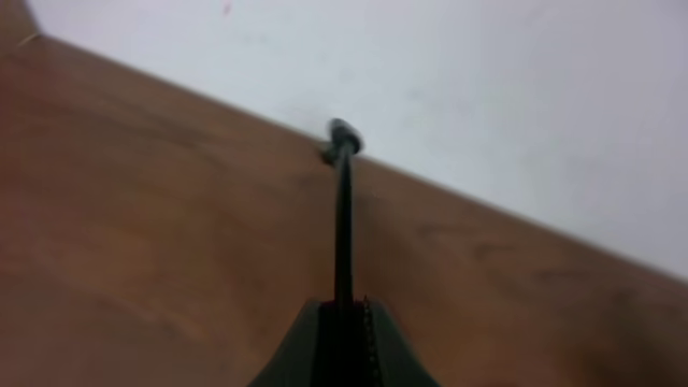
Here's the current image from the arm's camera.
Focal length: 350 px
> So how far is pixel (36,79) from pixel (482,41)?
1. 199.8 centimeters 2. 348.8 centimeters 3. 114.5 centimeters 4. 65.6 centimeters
4.
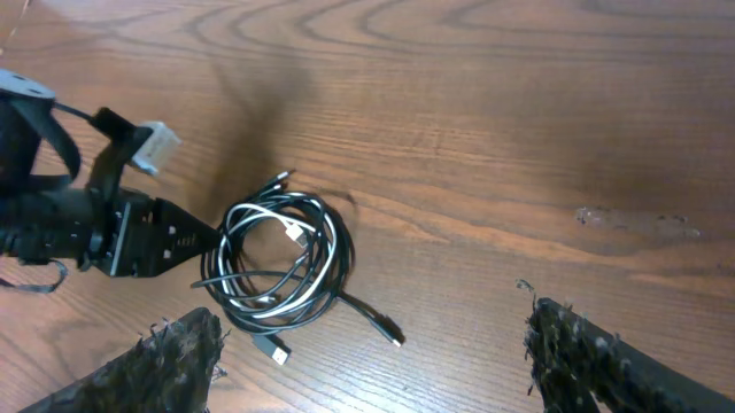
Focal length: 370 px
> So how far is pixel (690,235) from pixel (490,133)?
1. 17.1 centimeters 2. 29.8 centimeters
1.
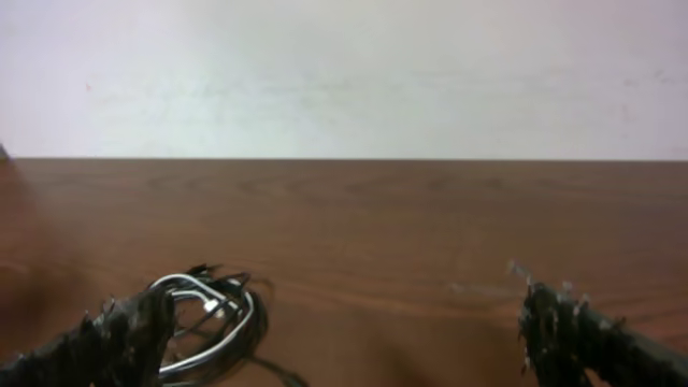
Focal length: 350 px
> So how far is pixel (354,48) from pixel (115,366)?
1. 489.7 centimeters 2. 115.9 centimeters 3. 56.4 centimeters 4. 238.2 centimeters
3.
